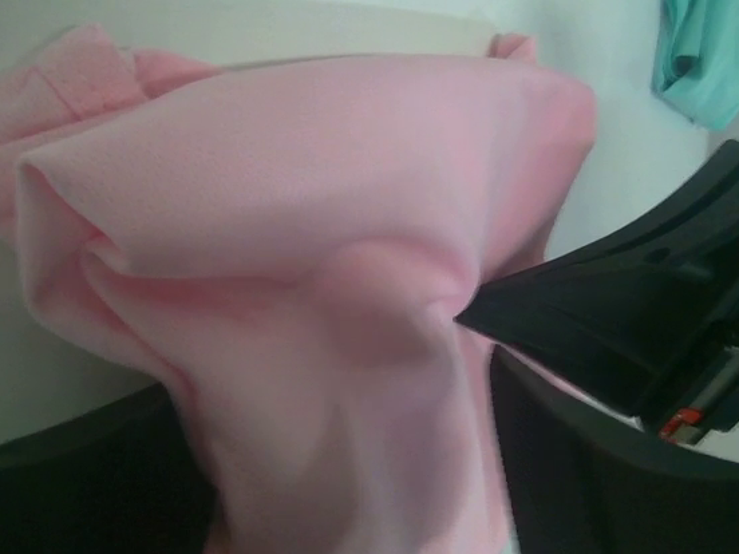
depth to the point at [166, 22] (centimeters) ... 12.3
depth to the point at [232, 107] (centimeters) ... 12.4
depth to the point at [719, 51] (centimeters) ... 38.7
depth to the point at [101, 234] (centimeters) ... 10.9
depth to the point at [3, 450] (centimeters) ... 7.7
